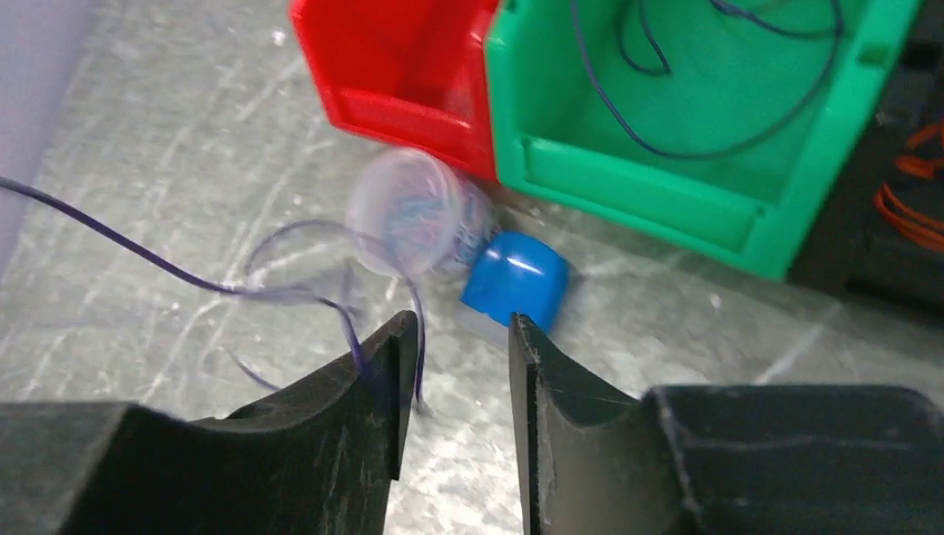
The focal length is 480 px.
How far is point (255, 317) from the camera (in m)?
0.331
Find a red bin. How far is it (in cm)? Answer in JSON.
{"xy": [394, 56], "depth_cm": 29.0}
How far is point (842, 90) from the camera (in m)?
0.127
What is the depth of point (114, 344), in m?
0.406
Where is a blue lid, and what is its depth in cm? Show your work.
Position in the image: (515, 283)
Endpoints: (473, 264), (563, 298)
Span in the image = sqrt((563 - 473)^2 + (298 - 264)^2) = 96 px
Physical span ≈ 4.6 cm
Distance from the camera = focal length * physical span / span in the image = 480 * 4.6 / 96 = 23.0 cm
